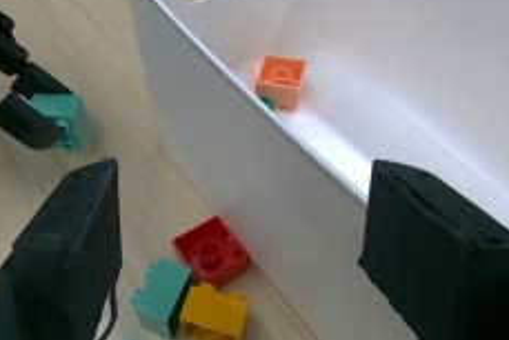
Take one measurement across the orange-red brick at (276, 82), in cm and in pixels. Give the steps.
Physical size ≈ 3.2 cm
Edge pixels: (256, 80), (300, 85)
Apparent size = √((300 - 256)² + (85 - 80)²) = 44 px
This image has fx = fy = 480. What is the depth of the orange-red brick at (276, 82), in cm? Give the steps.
Depth = focal length · physical size / apparent size = 480 · 3.2 / 44 = 34.9 cm
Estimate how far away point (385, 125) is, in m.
0.34
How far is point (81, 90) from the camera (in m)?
0.38
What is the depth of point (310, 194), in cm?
16.8
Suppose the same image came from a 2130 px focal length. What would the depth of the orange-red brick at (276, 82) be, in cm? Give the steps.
Depth = focal length · physical size / apparent size = 2130 · 3.2 / 44 = 154.9 cm
